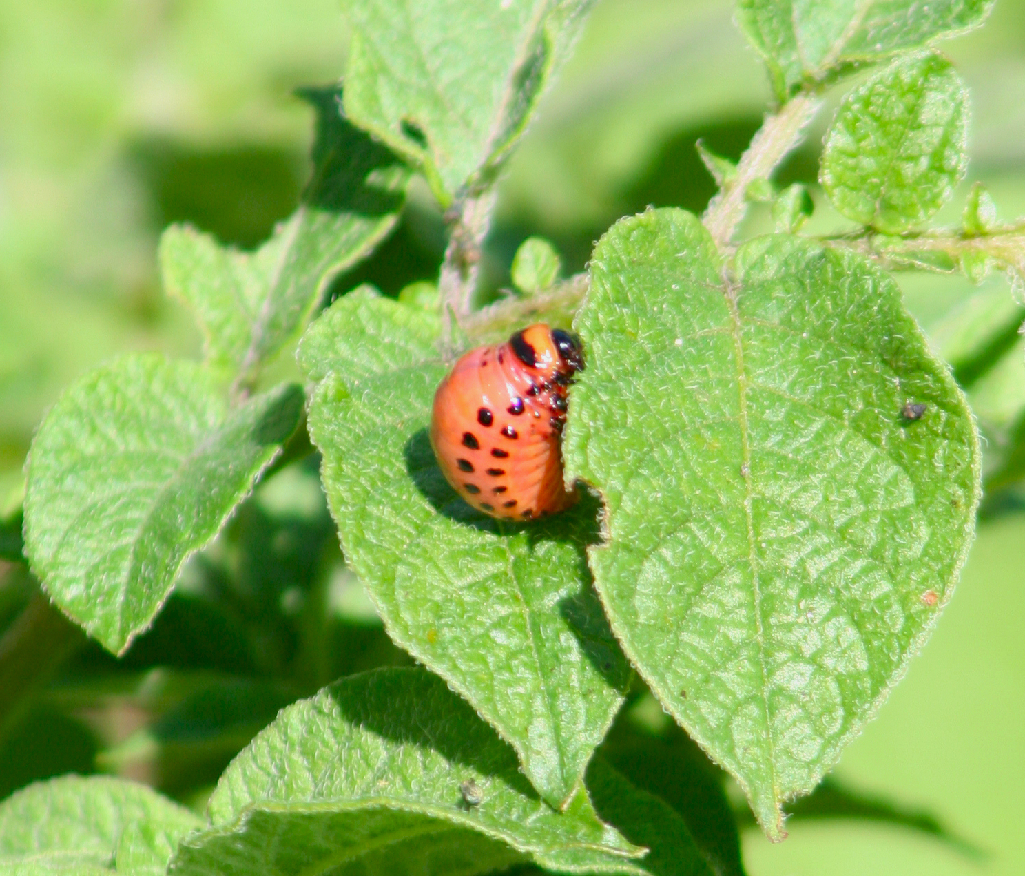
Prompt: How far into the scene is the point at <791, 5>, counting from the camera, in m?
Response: 0.113 metres.

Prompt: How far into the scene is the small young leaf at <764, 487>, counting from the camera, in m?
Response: 0.094 metres.

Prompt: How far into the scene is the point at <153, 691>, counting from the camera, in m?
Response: 0.137 metres.

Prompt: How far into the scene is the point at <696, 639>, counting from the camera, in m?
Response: 0.091 metres.

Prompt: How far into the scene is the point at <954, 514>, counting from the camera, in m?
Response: 0.092 metres.

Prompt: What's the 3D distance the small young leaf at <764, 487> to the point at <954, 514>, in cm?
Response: 0.9 centimetres.

